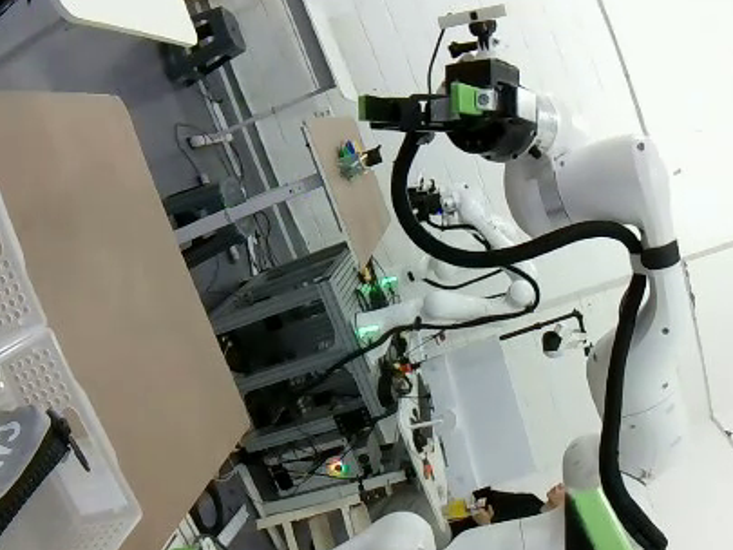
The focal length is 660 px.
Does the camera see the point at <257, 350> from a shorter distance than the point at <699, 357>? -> yes
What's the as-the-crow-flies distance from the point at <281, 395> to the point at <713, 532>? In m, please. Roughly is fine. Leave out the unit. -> 2.5
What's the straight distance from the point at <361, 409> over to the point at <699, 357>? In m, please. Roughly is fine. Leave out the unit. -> 2.6
